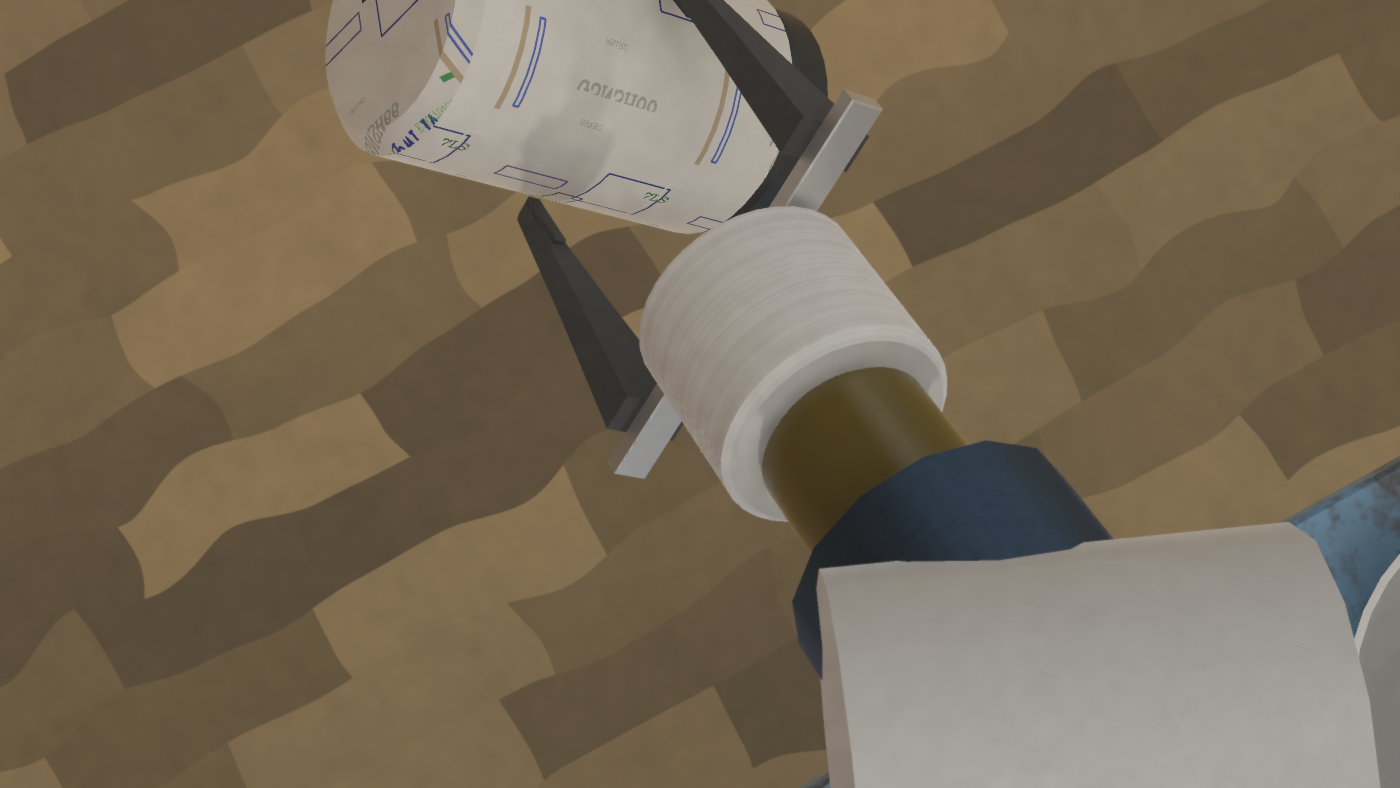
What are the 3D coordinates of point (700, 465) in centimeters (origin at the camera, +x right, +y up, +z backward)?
(0.0, -4.6, -157.0)

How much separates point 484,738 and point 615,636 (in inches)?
4.15

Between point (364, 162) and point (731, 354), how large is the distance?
100.1 centimetres

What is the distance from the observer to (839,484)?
23.59 inches

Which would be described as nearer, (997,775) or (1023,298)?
(997,775)

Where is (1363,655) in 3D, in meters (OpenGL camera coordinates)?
(0.238, -0.094, -0.873)

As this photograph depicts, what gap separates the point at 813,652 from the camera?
1.937 ft

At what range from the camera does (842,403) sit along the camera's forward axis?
2.005ft

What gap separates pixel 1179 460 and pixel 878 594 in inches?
42.15

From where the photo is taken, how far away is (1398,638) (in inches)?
35.05

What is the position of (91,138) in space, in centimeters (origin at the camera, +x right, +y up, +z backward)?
(-39.7, 16.7, -159.0)

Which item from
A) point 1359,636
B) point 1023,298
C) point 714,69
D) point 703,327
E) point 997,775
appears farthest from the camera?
point 1023,298

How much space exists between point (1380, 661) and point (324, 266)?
87.2cm

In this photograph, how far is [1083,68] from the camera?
159.8 centimetres

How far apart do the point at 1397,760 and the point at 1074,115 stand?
0.778 meters

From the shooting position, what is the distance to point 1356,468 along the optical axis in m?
1.572

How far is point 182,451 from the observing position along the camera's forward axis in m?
1.569

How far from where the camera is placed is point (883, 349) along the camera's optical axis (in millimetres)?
623

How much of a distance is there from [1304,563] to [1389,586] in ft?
1.180

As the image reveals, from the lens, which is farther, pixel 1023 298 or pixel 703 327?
pixel 1023 298

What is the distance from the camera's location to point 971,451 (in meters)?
0.578

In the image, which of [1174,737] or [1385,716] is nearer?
[1174,737]

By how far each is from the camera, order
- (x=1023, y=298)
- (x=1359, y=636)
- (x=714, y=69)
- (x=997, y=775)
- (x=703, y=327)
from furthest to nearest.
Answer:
(x=1023, y=298) > (x=1359, y=636) > (x=714, y=69) > (x=703, y=327) > (x=997, y=775)
